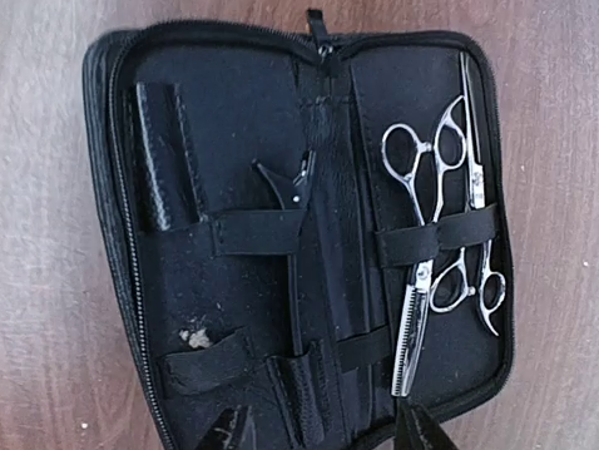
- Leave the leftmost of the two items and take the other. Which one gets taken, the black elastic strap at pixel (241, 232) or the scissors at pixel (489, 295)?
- the scissors
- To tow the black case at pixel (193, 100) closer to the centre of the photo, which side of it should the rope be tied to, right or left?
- right
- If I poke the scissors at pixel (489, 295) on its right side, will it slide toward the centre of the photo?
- yes
